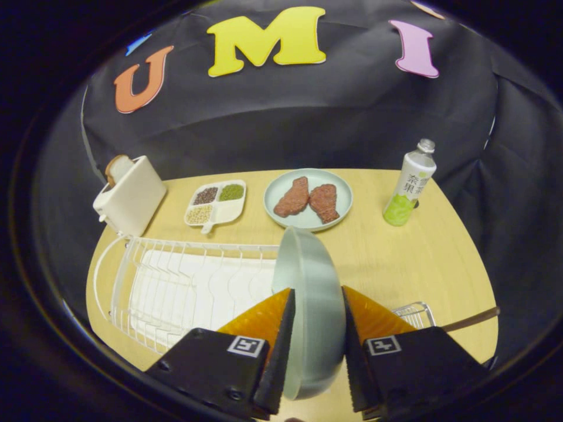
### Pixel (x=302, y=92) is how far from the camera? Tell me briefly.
Depth: 0.46 meters.

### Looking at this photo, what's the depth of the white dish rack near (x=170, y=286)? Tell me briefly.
Roughly 0.31 meters from the viewpoint.

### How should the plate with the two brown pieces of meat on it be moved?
Keep it level and move it slowly so the pieces don't slide off.

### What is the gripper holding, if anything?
A pale green dish

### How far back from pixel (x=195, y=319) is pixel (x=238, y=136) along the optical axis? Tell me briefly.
Pixel (x=238, y=136) is 0.33 meters farther back.

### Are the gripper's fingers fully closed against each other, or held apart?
The fingers are held apart, partly closed around an object between them.

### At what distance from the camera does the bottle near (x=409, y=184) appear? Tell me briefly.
I'd say 0.29 meters.

